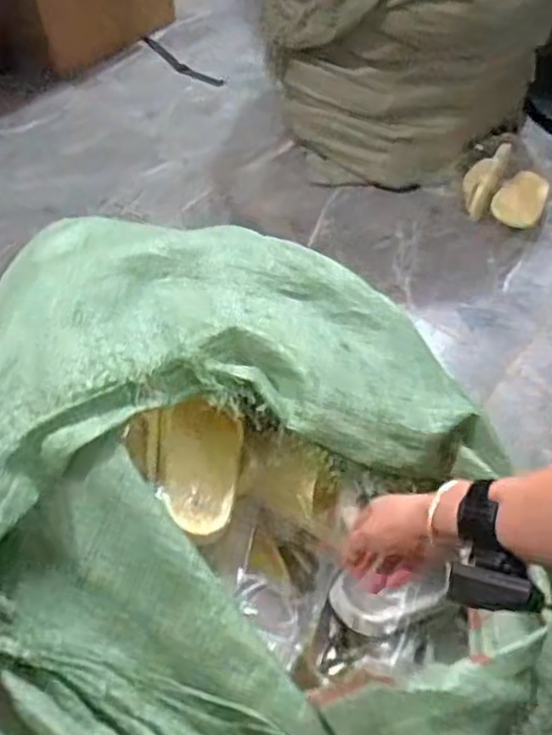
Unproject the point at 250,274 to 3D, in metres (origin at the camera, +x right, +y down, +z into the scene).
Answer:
(-0.031, -0.126, 0.893)

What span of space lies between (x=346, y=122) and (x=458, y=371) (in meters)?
0.623

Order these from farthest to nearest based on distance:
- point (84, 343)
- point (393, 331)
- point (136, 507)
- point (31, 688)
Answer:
1. point (393, 331)
2. point (84, 343)
3. point (136, 507)
4. point (31, 688)

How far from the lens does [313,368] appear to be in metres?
0.788

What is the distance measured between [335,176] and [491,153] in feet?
1.184

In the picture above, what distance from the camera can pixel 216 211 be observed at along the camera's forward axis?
62.95 inches

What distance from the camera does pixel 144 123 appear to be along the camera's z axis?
1815 mm

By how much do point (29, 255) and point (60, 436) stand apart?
26.0 centimetres

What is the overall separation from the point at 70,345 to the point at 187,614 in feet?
1.005

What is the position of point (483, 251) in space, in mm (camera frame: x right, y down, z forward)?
(451, -254, 1418)

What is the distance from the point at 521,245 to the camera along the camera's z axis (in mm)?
1423

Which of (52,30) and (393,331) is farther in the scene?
(52,30)

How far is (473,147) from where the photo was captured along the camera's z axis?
147.0 centimetres

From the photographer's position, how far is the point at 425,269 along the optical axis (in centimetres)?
142.2

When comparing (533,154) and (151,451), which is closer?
(151,451)

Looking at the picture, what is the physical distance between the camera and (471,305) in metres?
1.368

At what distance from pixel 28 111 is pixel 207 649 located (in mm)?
1615

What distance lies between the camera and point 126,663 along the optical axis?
2.273 ft

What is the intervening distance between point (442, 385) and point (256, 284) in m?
0.278

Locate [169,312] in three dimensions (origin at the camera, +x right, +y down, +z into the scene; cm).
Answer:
(-12.5, -6.9, 82.9)

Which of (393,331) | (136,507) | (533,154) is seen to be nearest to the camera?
(136,507)

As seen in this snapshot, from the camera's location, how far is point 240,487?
851mm

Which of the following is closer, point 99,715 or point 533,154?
point 99,715
